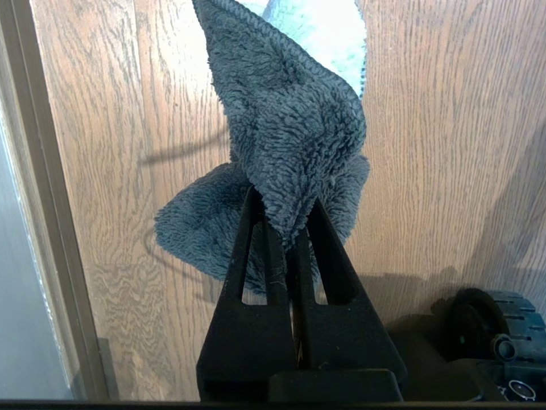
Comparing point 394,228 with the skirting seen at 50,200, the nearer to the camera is the skirting seen at 50,200.
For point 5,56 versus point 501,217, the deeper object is point 501,217.
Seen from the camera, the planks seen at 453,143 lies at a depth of 48 centimeters.
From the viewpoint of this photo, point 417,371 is 43 centimeters away.
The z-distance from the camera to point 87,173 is 47 centimeters.
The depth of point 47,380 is 47 centimeters.
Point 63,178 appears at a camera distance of 47 centimeters.
